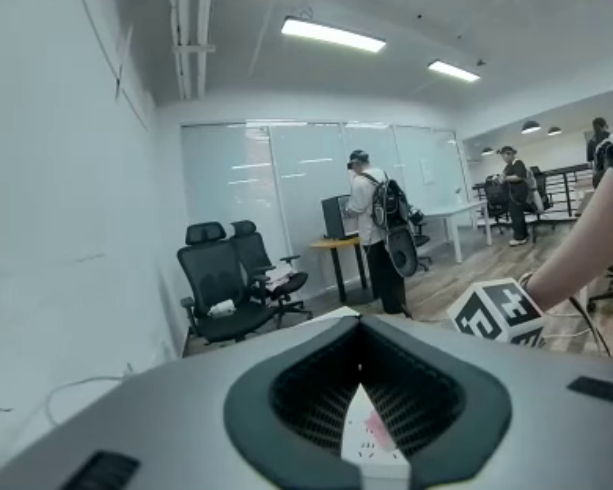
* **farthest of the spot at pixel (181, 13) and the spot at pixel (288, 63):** The spot at pixel (288, 63).
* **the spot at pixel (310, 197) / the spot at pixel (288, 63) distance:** 2.06m.
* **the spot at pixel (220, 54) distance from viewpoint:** 2.56m.
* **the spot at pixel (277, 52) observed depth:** 2.78m.
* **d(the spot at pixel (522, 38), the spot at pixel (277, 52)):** 4.58m.
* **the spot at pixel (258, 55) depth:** 2.75m.
